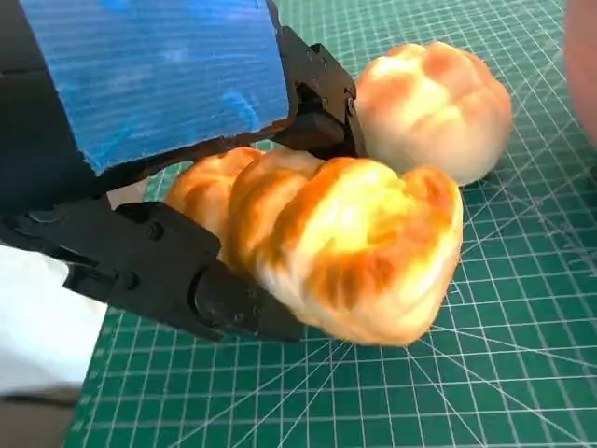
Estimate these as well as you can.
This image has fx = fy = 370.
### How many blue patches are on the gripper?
There is one blue patch on the gripper.

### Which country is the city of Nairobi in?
Nairobi is in Kenya.

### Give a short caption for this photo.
Gripper holding bread over a green mat

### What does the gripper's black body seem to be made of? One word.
Plastic

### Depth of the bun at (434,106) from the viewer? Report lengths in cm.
It's roughly 16.0 cm from the lens.

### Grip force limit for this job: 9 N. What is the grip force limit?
The grip force limit is 9 N.

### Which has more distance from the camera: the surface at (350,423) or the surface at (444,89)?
the surface at (444,89)

